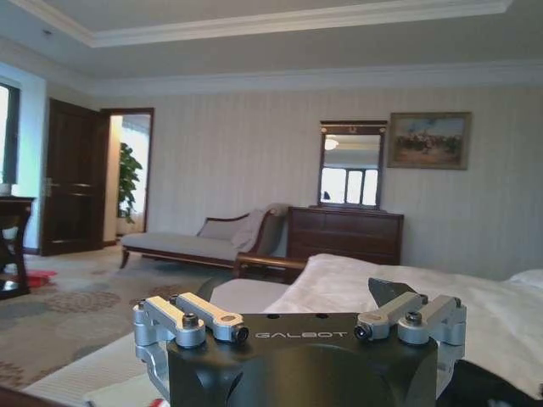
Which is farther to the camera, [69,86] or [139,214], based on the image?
[139,214]

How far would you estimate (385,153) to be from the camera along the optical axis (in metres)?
3.662

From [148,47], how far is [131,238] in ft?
6.816

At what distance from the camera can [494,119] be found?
11.056 ft

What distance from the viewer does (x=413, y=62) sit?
3.455 meters

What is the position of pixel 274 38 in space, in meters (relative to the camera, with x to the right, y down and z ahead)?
(0.017, -1.585, 3.146)

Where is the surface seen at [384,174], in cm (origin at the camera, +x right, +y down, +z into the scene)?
(122.9, -35.6, 366.8)

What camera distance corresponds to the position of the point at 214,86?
13.893 feet

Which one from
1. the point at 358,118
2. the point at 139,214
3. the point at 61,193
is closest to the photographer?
the point at 358,118

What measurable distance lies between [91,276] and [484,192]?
410.1 cm

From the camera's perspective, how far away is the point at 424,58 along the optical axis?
3.333 metres

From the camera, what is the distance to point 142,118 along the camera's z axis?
465.4 cm

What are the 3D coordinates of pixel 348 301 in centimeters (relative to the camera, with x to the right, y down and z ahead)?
(24.1, 30.2, 106.5)

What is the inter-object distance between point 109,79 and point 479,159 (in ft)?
15.478

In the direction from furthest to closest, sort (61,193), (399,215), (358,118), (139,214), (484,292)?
(139,214), (61,193), (358,118), (399,215), (484,292)

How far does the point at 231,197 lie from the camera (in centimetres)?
417.2

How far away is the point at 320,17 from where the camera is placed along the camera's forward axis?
2877 millimetres

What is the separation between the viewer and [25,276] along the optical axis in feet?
8.815

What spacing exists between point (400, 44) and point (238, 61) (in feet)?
5.529

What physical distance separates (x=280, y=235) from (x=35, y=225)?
303.4cm

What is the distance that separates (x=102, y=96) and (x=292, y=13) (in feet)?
10.331

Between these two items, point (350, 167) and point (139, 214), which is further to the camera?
point (139, 214)
